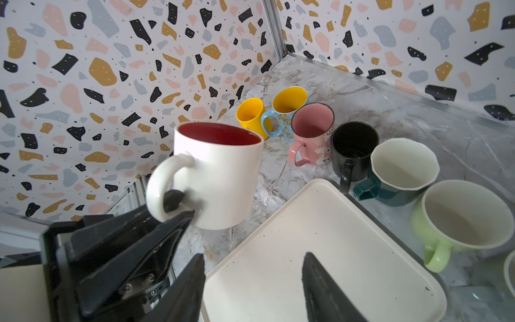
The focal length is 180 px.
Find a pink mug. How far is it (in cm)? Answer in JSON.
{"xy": [313, 117], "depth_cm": 41.4}
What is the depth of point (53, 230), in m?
0.145
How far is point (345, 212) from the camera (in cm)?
37.2
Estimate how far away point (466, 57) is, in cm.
34.4
